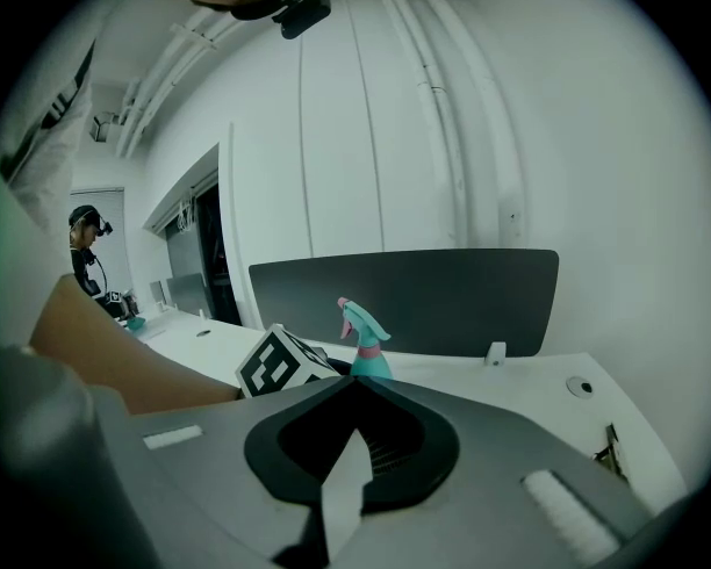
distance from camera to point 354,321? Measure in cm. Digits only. 22.5
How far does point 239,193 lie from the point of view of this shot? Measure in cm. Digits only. 73.2
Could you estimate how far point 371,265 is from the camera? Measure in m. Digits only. 0.367
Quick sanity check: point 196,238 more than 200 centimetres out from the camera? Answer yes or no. no
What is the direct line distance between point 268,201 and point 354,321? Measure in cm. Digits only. 74.6
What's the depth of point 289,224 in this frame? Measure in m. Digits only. 0.701
